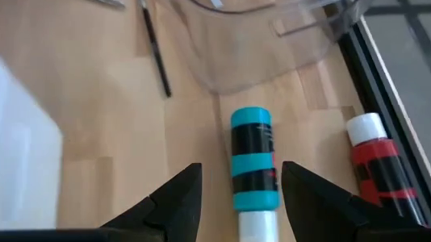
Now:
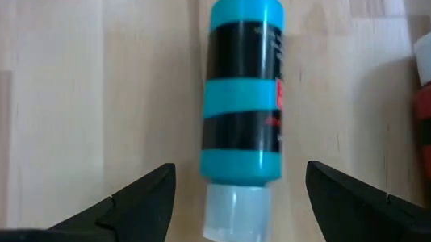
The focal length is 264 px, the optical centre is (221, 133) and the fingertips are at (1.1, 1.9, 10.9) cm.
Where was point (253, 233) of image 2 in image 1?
[268, 237]
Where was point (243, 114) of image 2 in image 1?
[255, 172]
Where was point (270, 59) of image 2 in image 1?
[266, 142]
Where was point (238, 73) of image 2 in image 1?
[250, 151]
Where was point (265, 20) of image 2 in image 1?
[262, 122]
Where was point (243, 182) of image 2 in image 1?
[259, 209]
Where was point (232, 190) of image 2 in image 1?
[253, 214]
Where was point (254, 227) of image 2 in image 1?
[268, 233]
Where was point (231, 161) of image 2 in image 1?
[251, 197]
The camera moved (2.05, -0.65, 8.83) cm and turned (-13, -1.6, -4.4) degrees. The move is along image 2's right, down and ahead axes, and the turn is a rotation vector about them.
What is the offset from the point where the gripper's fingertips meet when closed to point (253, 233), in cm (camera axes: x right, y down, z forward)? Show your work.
Match in image 1: (268, 237)
Lens distortion: small
Corrected for the turn = (268, 237) rotated by (13, 1.6, 4.4) degrees = (267, 176)
Disparity in y = 176 − 233 = -57 px
Pixels from centre = 176 − 133 = 43 px
Depth = (focal length × move down − pixels from centre × move ahead) ÷ disparity = (264 × (-0.65) − 43 × 8.83) ÷ (-57) = (-171.6 − 379.69) ÷ (-57) = -551.29 ÷ (-57) = 9.7 cm
Right of the camera = (x − centre x) × depth ÷ focal length = (253 − 221) × 9.7 ÷ 264 = 1.2 cm
Down from the camera = (y − centre y) × depth ÷ focal length = (233 − 133) × 9.7 ÷ 264 = 3.7 cm
From the fingertips = (right, down, depth) − fingertips = (1.2, 3.7, 9.7) − (1.1, 1.9, 10.9) = (0.1, 1.8, -1.2) cm
If I closed now, would that point be between the fingertips? maybe
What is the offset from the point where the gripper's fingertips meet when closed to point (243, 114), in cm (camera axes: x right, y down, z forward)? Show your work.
Match in image 1: (255, 172)
Lens distortion: small
Corrected for the turn = (255, 172) rotated by (13, 1.6, 4.4) degrees = (261, 115)
Disparity in x = 261 − 243 = 18 px
Pixels from centre = 261 − 221 = 40 px
Depth = (focal length × move right − pixels from centre × move ahead) ÷ disparity = (264 × 2.05 − 40 × 8.83) ÷ 18 = (541.2 − 353.2) ÷ 18 = 188 ÷ 18 = 10.4 cm
Right of the camera = (x − centre x) × depth ÷ focal length = (243 − 221) × 10.4 ÷ 264 = 0.9 cm
Down from the camera = (y − centre y) × depth ÷ focal length = (114 − 133) × 10.4 ÷ 264 = -0.7 cm
From the fingertips = (right, down, depth) − fingertips = (0.9, -0.7, 10.4) − (1.1, 1.9, 10.9) = (-0.2, -2.6, -0.5) cm
If I closed now, would that point be between the fingertips? no
